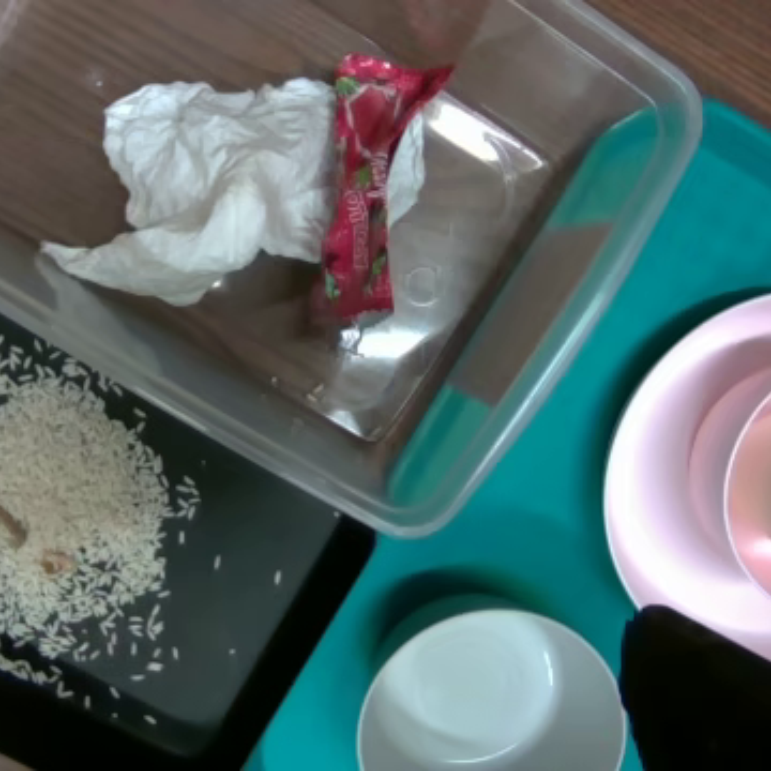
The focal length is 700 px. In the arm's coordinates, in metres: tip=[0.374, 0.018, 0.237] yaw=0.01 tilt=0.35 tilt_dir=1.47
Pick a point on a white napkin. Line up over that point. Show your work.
White napkin: at (221, 157)
Going straight down, the gripper lands at: (273, 436)
Offset right in the picture ≈ -0.022 m
Offset up in the picture ≈ 0.108 m
Picture right, in the arm's axes = (cos(yaw), sin(yaw)) = (cos(0.01), sin(0.01)) = (1.000, 0.010)
Picture up, in the arm's axes = (-sin(yaw), cos(yaw)) = (-0.010, 1.000)
Move = offset right × picture right + offset up × picture up = -0.022 × (1.000, 0.010) + 0.108 × (-0.010, 1.000) = (-0.023, 0.108) m
Goal = tip + move = (0.374, 0.018) + (-0.023, 0.108) = (0.351, 0.126) m
Distance to move = √((-0.023)² + 0.108²) = 0.110 m
Already lined up (within 0.02 m)? 0.110 ≥ 0.02, so no
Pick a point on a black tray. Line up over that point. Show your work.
Black tray: at (245, 622)
Going straight down, the gripper lands at: (273, 436)
Offset right in the picture ≈ -0.013 m
Offset up in the picture ≈ -0.109 m
Picture right, in the arm's axes = (cos(yaw), sin(yaw)) = (cos(0.01), sin(0.01)) = (1.000, 0.010)
Picture up, in the arm's axes = (-sin(yaw), cos(yaw)) = (-0.010, 1.000)
Move = offset right × picture right + offset up × picture up = -0.013 × (1.000, 0.010) + (-0.109) × (-0.010, 1.000) = (-0.012, -0.109) m
Goal = tip + move = (0.374, 0.018) + (-0.012, -0.109) = (0.362, -0.091) m
Distance to move = √((-0.012)² + (-0.109)²) = 0.110 m
Already lined up (within 0.02 m)? 0.110 ≥ 0.02, so no
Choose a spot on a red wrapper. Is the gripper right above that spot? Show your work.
Red wrapper: at (384, 93)
Going straight down, the gripper lands at: (273, 436)
Offset right in the picture ≈ 0.046 m
Offset up in the picture ≈ 0.139 m
Picture right, in the arm's axes = (cos(yaw), sin(yaw)) = (cos(0.01), sin(0.01)) = (1.000, 0.010)
Picture up, in the arm's axes = (-sin(yaw), cos(yaw)) = (-0.010, 1.000)
Move = offset right × picture right + offset up × picture up = 0.046 × (1.000, 0.010) + 0.139 × (-0.010, 1.000) = (0.045, 0.139) m
Goal = tip + move = (0.374, 0.018) + (0.045, 0.139) = (0.419, 0.157) m
Distance to move = √(0.045² + 0.139²) = 0.146 m
Lined up (within 0.02 m)? 0.146 ≥ 0.02, so no
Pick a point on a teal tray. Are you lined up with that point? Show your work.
Teal tray: at (769, 225)
Going straight down, the gripper lands at: (273, 436)
Offset right in the picture ≈ 0.237 m
Offset up in the picture ≈ 0.089 m
Picture right, in the arm's axes = (cos(yaw), sin(yaw)) = (cos(0.01), sin(0.01)) = (1.000, 0.010)
Picture up, in the arm's axes = (-sin(yaw), cos(yaw)) = (-0.010, 1.000)
Move = offset right × picture right + offset up × picture up = 0.237 × (1.000, 0.010) + 0.089 × (-0.010, 1.000) = (0.236, 0.091) m
Goal = tip + move = (0.374, 0.018) + (0.236, 0.091) = (0.610, 0.109) m
Distance to move = √(0.236² + 0.091²) = 0.253 m
Lined up (within 0.02 m)? 0.253 ≥ 0.02, so no
